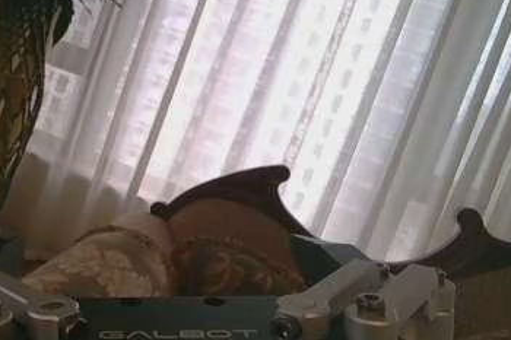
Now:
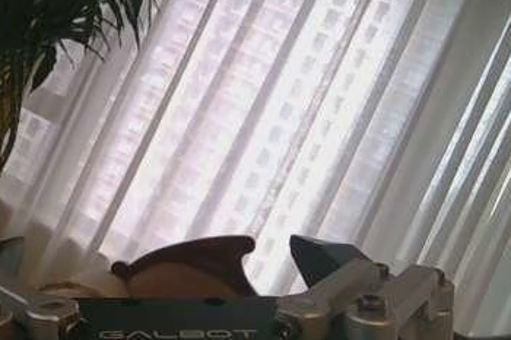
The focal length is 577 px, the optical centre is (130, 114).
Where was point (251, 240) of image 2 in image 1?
[287, 170]
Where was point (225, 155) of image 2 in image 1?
[253, 88]
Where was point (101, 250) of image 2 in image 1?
[139, 194]
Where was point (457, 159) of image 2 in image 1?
[492, 68]
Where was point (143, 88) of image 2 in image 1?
[165, 31]
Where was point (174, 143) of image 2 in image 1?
[200, 82]
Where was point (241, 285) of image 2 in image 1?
[280, 214]
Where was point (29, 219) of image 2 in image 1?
[67, 172]
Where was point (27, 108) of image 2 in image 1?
[51, 64]
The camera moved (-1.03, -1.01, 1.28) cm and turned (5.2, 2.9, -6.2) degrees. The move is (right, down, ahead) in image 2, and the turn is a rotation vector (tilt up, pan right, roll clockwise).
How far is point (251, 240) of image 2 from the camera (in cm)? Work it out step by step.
In image 1: (287, 170)
Lens distortion: small
Corrected for the turn = (287, 170) rotated by (-5.2, -2.9, 6.2) degrees = (248, 238)
Shift in x = 248 - 251 = -3 px, too small to triangulate
Depth ≈ 179.7 cm
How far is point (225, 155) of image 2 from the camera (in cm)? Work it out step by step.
In image 1: (253, 88)
Lens distortion: small
Corrected for the turn = (253, 88) rotated by (-5.2, -2.9, 6.2) degrees = (222, 152)
Shift in x = 222 - 225 = -3 px, too small to triangulate
Depth ≈ 240.4 cm
